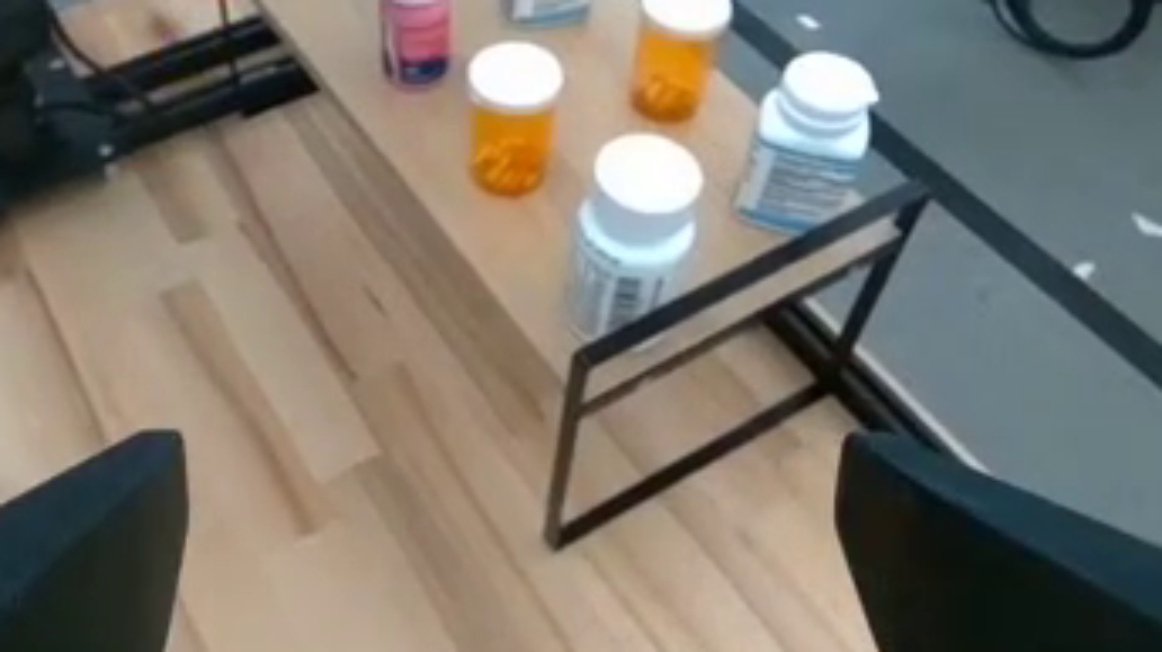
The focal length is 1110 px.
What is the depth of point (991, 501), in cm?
8.7
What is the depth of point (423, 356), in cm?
68.3
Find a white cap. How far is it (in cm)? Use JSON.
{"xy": [650, 177], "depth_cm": 44.3}
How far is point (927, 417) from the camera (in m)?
0.629
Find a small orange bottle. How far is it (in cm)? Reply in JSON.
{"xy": [680, 1], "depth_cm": 56.2}
